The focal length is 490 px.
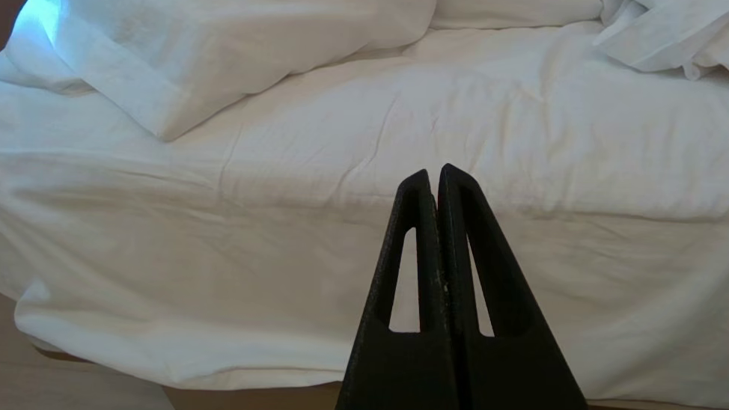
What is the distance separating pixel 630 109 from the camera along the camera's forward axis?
42.6 cm

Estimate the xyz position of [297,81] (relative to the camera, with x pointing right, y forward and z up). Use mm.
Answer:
(-66, 489, 123)

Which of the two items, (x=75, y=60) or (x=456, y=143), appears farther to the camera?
(x=75, y=60)

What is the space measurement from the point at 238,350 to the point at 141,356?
116 mm

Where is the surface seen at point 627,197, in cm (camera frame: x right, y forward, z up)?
(21.1, 38.0, 0.6)

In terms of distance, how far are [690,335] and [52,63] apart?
67.2 cm

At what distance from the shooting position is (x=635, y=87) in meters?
0.452

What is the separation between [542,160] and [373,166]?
14.2cm

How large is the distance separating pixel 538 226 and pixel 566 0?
31.3 cm

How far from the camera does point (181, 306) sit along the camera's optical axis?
1.825 ft

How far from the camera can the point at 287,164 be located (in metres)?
0.432

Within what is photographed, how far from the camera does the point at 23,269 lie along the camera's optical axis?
580 millimetres

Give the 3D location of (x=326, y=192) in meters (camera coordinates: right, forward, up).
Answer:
(-0.032, 0.426, 0.011)

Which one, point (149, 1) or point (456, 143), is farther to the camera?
point (149, 1)

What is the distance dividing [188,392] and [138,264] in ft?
1.065

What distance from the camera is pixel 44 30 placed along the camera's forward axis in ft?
1.801

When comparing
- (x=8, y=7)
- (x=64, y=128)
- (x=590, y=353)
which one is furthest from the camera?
(x=8, y=7)

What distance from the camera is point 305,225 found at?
17.58 inches

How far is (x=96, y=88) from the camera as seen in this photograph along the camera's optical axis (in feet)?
1.603

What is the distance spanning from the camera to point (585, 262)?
0.407m

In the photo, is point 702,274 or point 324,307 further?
point 324,307

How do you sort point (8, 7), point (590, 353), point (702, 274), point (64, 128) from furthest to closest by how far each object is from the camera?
point (8, 7) > point (64, 128) > point (590, 353) > point (702, 274)

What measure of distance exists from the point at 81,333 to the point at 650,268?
1.991 ft
